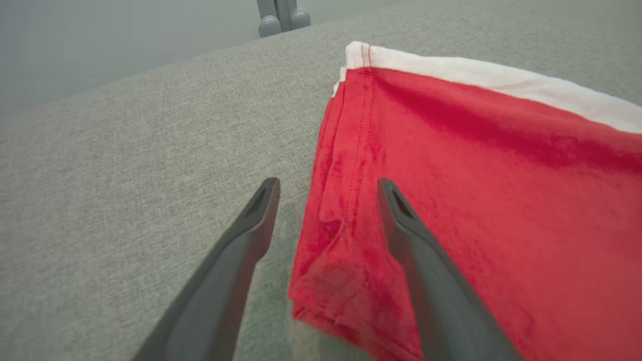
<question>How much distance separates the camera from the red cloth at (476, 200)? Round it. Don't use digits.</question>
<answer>Twelve centimetres.</answer>
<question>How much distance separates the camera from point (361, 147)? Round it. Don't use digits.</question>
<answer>Thirteen centimetres.</answer>
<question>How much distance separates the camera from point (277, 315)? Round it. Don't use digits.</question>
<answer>Ten centimetres.</answer>
